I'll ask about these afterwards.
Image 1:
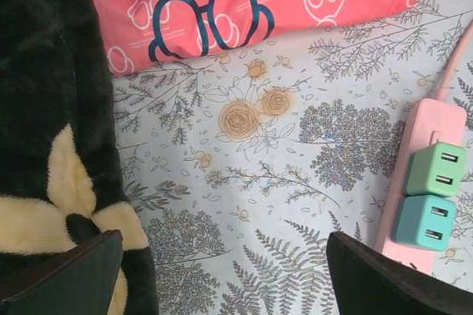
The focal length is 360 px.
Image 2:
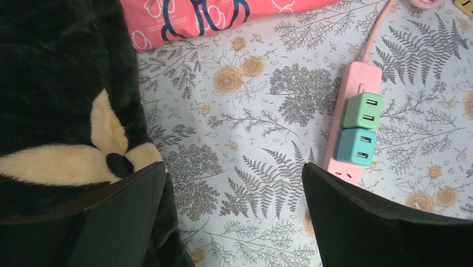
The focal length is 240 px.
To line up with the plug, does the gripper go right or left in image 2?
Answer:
right
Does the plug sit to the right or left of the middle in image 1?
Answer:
right
